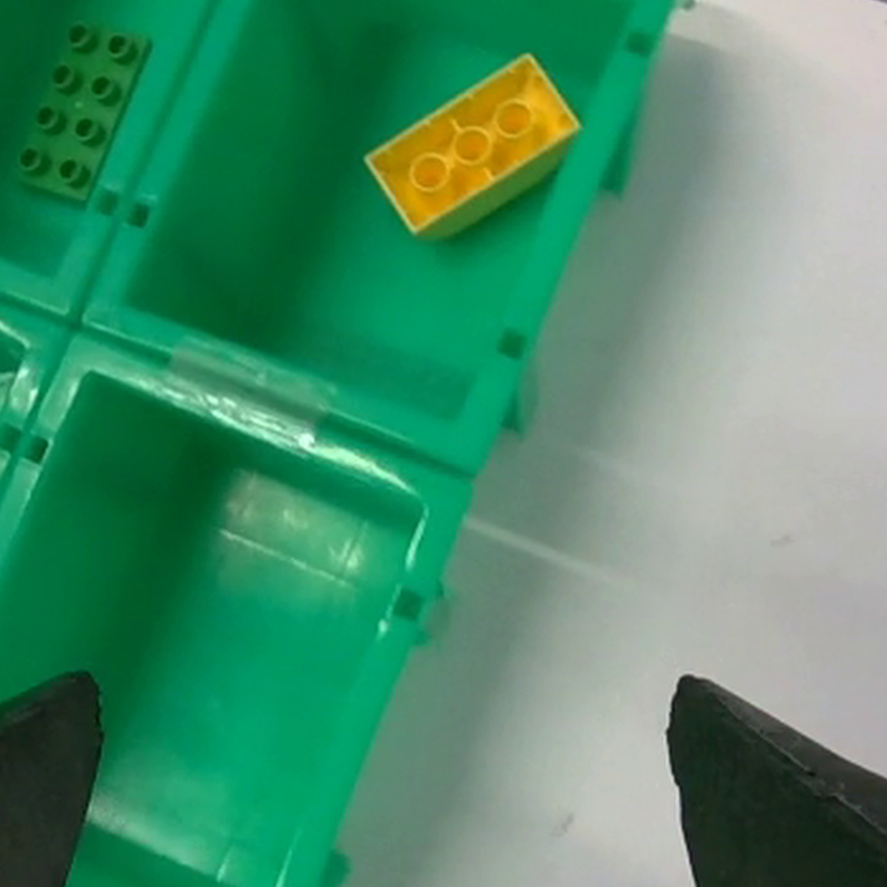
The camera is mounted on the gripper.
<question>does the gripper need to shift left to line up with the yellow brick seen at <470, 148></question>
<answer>No.</answer>
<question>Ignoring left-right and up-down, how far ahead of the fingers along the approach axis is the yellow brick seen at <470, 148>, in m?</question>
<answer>0.237</answer>
